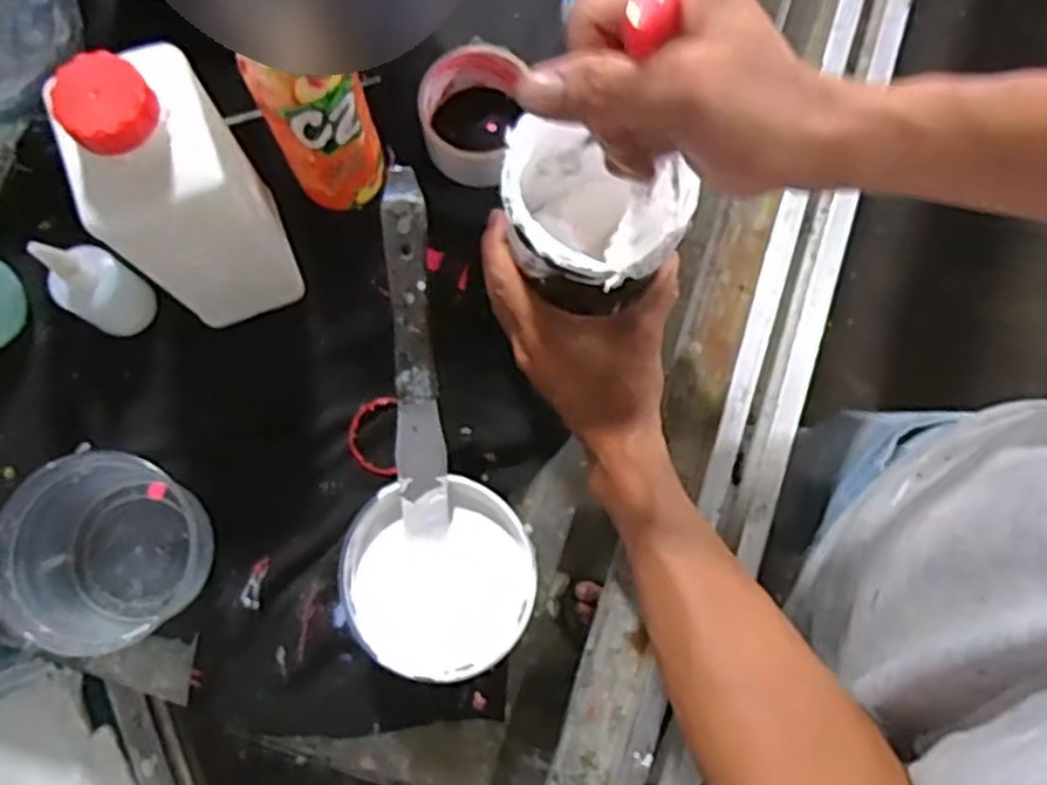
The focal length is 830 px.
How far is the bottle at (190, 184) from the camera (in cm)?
47.2
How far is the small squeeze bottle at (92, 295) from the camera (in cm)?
52.1
